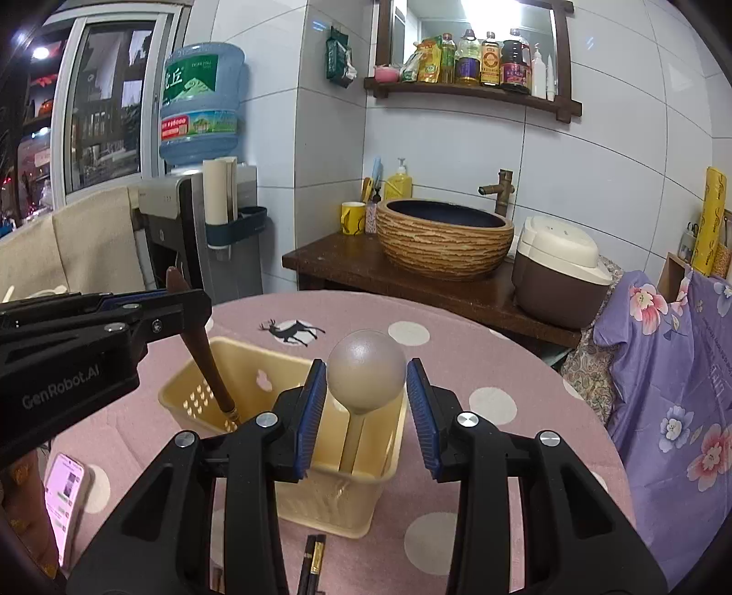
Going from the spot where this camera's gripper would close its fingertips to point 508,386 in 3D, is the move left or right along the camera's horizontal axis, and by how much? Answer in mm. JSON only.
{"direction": "right", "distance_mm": 206}

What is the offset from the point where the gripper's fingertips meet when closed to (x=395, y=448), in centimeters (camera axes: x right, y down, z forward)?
(1.2, 3.6, -0.9)

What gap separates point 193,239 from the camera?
64.2 centimetres

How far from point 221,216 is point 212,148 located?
23.7 centimetres

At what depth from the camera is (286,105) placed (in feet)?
2.089

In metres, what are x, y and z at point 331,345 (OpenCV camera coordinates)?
(-0.054, 0.077, 0.432)

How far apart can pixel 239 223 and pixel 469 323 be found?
0.602 metres

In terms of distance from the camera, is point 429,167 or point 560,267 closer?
point 560,267

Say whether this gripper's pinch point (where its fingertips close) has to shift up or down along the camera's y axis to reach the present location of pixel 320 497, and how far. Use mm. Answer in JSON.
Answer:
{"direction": "down", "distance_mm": 83}

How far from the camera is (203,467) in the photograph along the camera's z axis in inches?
2.44

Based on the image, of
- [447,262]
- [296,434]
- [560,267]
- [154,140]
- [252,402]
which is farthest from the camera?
[154,140]

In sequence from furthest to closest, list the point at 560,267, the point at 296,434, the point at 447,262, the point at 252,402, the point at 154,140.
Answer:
the point at 154,140
the point at 447,262
the point at 560,267
the point at 252,402
the point at 296,434

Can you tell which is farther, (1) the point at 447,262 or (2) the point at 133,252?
(2) the point at 133,252

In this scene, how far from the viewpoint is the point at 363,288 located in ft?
2.225

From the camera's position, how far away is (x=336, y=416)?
186 mm

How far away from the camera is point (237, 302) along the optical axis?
522 mm

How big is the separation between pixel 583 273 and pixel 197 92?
1.002 metres

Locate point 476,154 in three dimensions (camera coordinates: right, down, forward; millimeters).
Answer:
(379, -487, 830)

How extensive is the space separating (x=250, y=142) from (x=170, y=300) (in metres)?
0.853

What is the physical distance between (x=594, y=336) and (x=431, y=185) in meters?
0.742

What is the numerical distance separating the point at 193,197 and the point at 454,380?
0.718m

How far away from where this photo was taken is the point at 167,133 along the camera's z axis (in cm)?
54.3

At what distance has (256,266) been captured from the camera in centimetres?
90.9

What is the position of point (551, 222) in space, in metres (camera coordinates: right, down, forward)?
(0.420, -0.166, 0.523)

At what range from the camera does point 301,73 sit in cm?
58.2

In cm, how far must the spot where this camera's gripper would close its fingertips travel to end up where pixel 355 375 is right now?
0.9
